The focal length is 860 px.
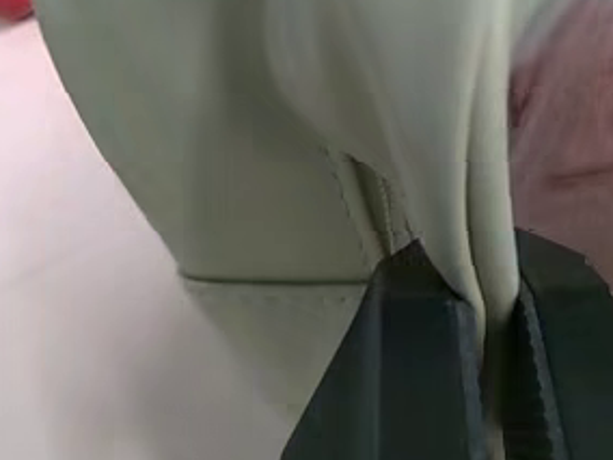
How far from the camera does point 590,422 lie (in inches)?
2.48

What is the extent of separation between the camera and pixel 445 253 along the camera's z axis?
7.5 centimetres

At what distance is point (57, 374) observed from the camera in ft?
0.798

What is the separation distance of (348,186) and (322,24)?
3.0 centimetres

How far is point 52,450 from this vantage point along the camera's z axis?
224mm

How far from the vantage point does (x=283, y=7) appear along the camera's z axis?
103 mm

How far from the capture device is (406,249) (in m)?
0.083

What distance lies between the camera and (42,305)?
26.8 cm

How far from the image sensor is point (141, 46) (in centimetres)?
12.1

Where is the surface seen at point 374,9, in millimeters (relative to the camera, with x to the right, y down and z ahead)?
(6, -21, 79)

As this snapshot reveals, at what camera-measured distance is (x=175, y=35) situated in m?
0.117

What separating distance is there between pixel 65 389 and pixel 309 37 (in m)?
0.167

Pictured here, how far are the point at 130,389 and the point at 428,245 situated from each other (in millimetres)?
168

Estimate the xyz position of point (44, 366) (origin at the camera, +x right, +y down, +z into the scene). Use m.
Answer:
(-0.072, 0.038, 0.248)

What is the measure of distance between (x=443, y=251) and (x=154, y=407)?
0.530ft

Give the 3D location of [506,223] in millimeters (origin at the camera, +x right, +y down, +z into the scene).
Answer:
(18, -1, 74)

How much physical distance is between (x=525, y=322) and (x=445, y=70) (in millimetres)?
22
